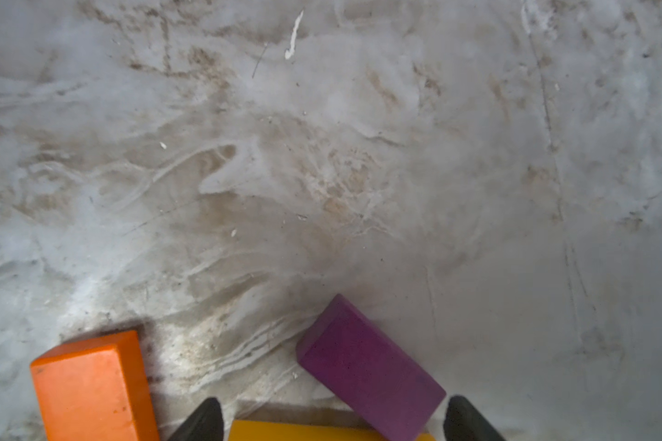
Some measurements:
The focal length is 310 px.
1. How long is the purple block at (347, 353) physically in m?
About 0.060 m
2. What's the range from the camera to the purple block at (347, 353) in m?
About 0.120 m
3. Looking at the picture, what's the actual width of the purple block at (347, 353) in m?
About 0.029 m
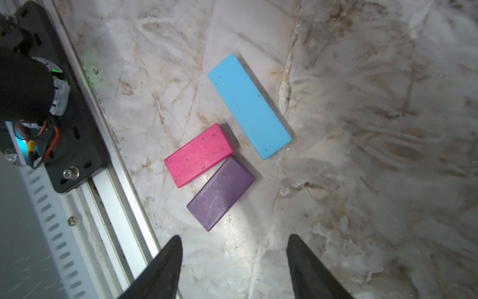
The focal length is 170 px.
4. How long is the purple stem block at (231, 181) physically in m?
About 0.061 m
5. What's the range from the camera to the red block at (209, 147) in m?
About 0.146 m
6. Looking at the picture, what's the actual width of the red block at (209, 147) in m?
About 0.028 m
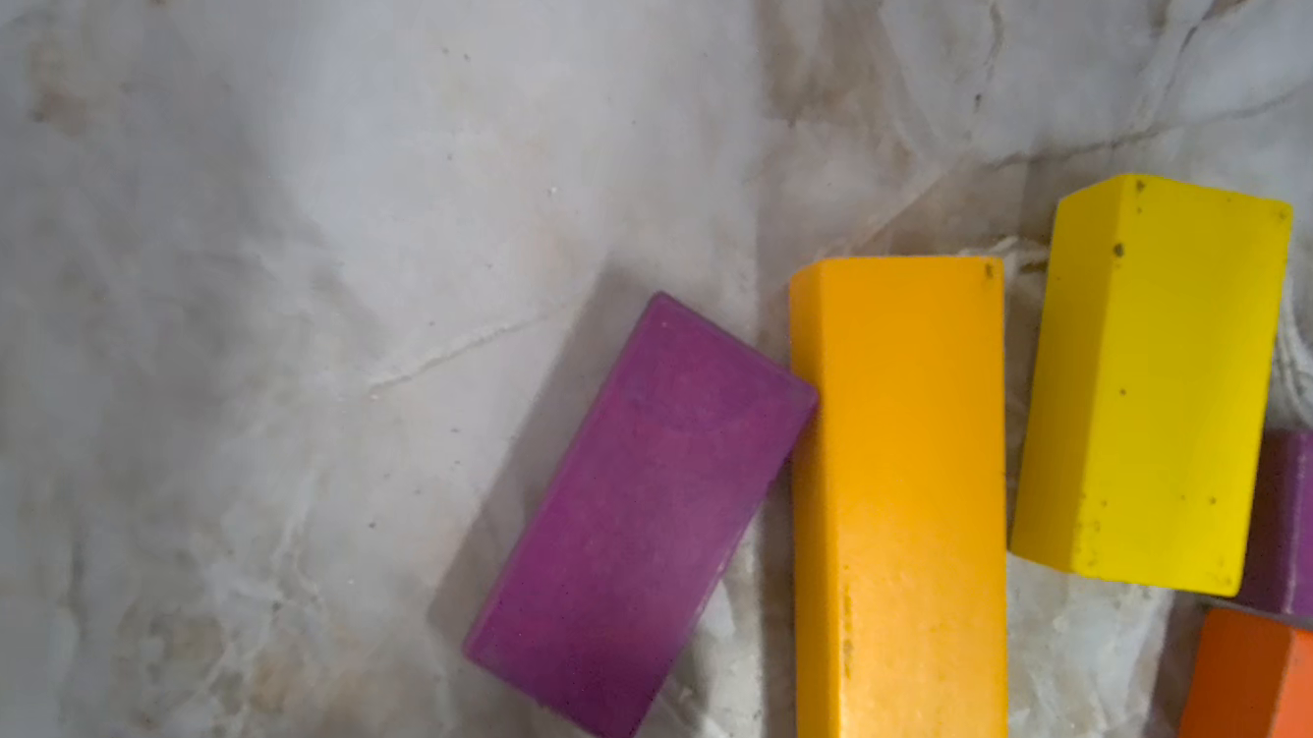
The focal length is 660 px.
7. What's the range from the camera to the purple block at (695, 421) in m?
About 0.099 m
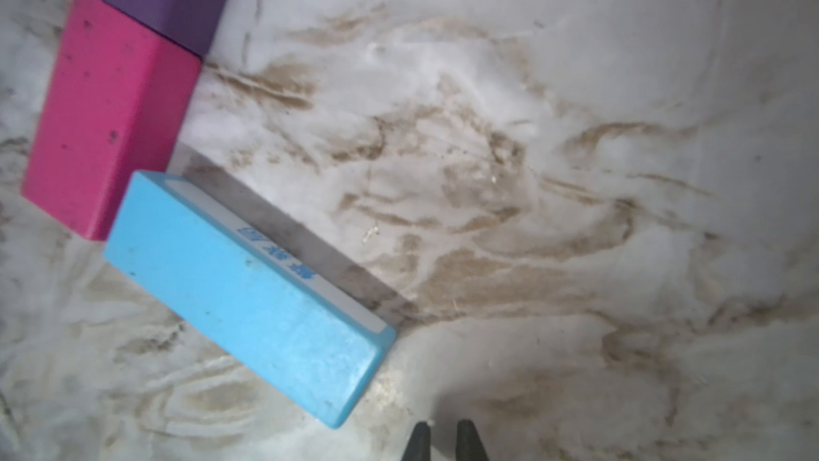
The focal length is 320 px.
8. What's the range from the camera to the blue block at (315, 343) in m?
About 0.089 m
